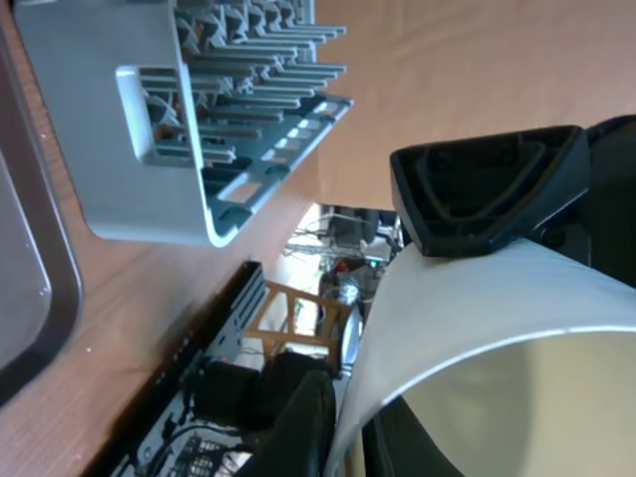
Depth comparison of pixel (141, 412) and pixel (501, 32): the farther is pixel (501, 32).
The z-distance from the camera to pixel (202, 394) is forty-five centimetres.
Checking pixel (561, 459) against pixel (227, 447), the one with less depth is pixel (561, 459).
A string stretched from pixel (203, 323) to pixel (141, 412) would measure thirteen centimetres.
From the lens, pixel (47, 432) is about thirty-two centimetres away.
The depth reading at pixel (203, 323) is fifty-two centimetres.
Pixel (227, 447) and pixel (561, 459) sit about forty-three centimetres from each other.
